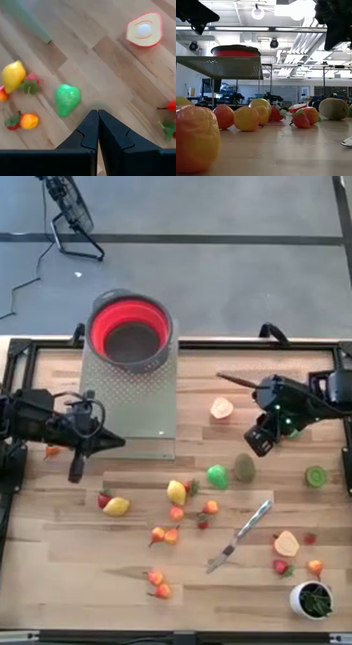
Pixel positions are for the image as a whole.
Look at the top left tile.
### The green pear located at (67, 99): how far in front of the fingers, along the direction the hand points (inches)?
It's 6.3 inches.

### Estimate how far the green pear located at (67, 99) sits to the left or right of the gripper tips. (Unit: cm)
4.2 centimetres left, roughly.

